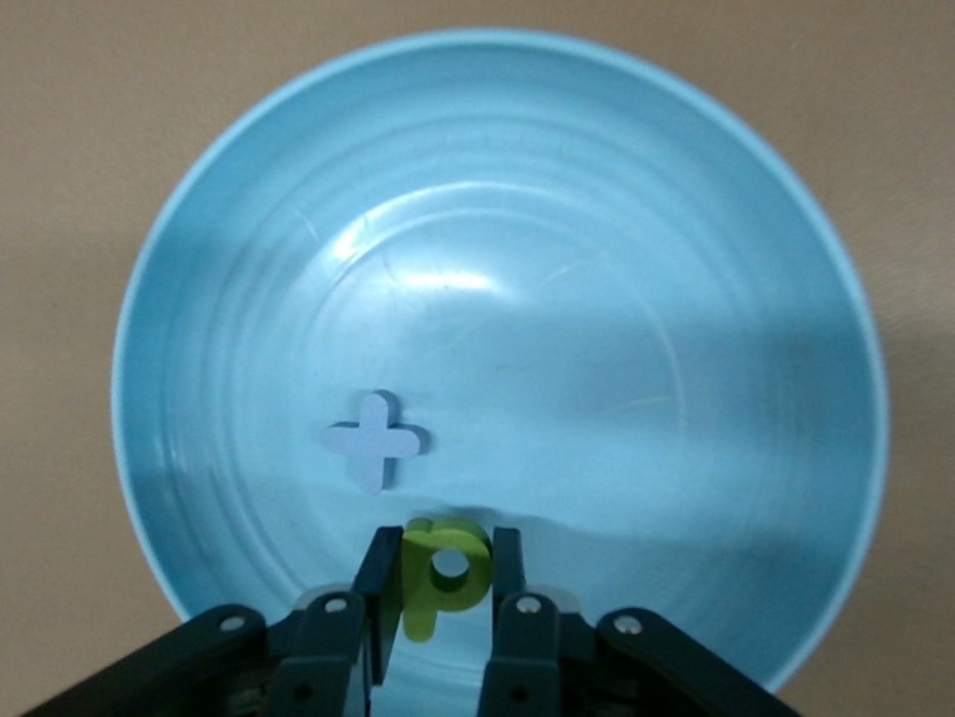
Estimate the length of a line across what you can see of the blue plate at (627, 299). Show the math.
Real span ≈ 18.9 cm
Opposite edges: (125, 298), (885, 389)
Apparent span = sqrt((885 - 125)^2 + (389 - 298)^2) = 765 px
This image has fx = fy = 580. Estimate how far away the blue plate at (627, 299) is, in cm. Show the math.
Distance = focal length * real span / apparent span = 580 * 18.9 / 765 = 14.3 cm
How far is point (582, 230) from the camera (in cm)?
15.7
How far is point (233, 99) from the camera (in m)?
0.170
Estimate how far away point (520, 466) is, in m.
0.169
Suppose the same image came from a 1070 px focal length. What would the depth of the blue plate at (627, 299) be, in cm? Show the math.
Distance = focal length * real span / apparent span = 1070 * 18.9 / 765 = 26.4 cm
